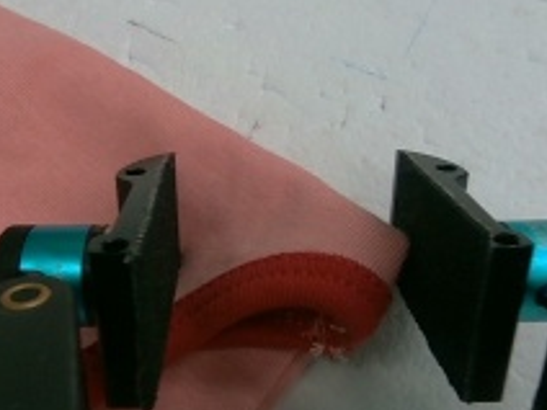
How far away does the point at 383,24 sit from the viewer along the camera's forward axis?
5.64 inches

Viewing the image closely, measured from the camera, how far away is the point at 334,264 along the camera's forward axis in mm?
83

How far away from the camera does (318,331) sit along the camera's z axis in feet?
0.325

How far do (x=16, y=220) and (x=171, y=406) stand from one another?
1.70 inches

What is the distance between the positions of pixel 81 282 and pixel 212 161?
35 mm

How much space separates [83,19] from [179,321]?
9.3 cm

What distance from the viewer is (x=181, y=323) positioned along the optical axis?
0.281ft

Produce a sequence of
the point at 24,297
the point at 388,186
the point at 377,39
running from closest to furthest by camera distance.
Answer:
the point at 24,297 < the point at 388,186 < the point at 377,39

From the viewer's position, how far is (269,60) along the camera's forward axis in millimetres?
136

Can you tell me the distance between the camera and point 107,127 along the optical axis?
0.350 ft

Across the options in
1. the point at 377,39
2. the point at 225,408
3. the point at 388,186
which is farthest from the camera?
the point at 377,39

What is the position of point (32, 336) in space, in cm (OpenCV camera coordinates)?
(-2.6, 1.4, 5.9)

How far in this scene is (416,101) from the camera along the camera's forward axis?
132 millimetres

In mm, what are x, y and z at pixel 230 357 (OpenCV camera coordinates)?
(-8, 27, 99)

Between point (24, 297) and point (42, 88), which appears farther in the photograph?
point (42, 88)

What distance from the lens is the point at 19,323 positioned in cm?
6.1

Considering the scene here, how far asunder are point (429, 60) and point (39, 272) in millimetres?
104

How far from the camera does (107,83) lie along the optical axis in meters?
0.109

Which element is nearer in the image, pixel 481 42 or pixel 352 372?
pixel 352 372

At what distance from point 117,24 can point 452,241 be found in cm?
10.2

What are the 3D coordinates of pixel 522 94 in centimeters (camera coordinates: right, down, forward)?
(5.7, -2.6, 13.4)

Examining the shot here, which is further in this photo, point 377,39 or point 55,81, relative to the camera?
point 377,39

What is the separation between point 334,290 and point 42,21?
0.353 feet
